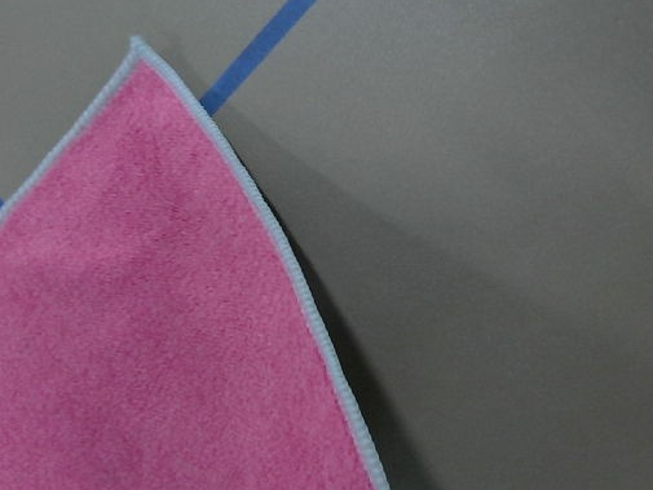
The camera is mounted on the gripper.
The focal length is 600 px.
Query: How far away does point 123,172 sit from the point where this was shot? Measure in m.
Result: 0.276m
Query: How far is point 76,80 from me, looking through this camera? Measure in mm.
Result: 295mm
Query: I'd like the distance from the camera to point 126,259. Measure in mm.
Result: 272mm
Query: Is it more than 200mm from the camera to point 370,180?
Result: yes
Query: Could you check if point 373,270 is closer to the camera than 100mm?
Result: no
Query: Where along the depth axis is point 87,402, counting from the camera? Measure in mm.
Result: 278mm
